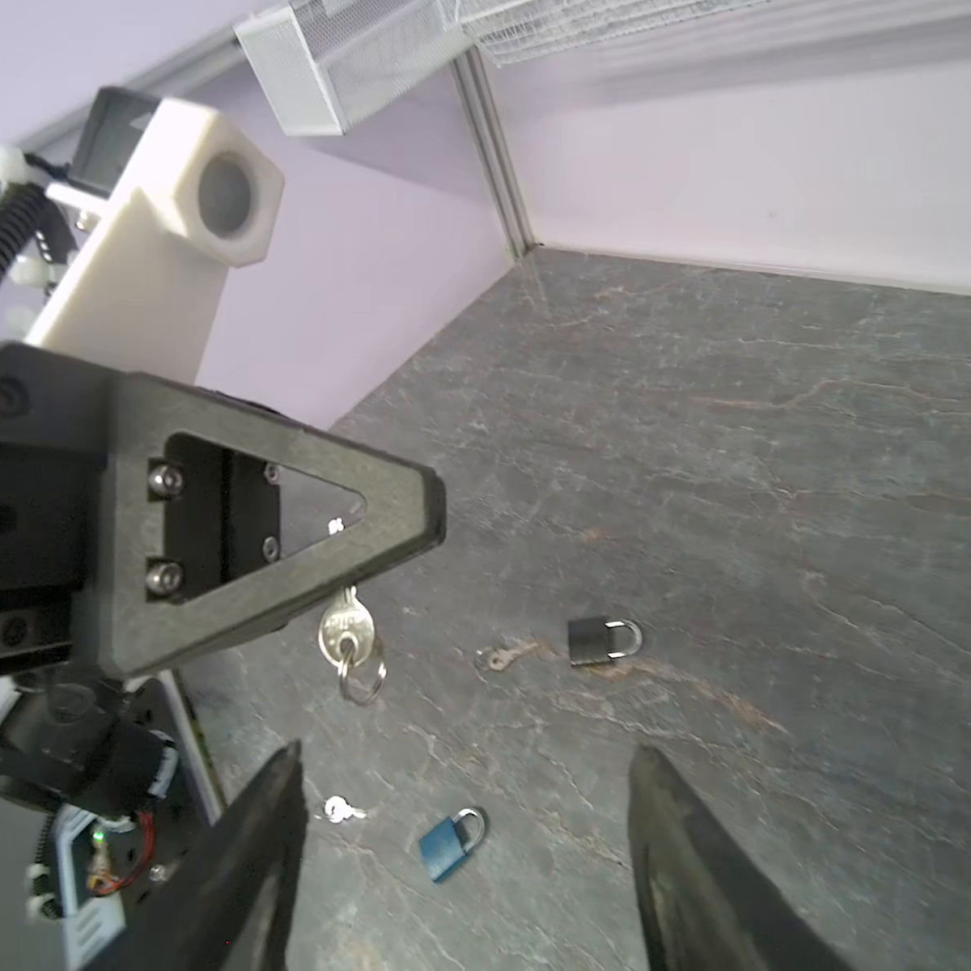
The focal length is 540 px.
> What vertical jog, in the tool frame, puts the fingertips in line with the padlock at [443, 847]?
down: 26.2 cm
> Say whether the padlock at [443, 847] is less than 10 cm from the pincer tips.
no
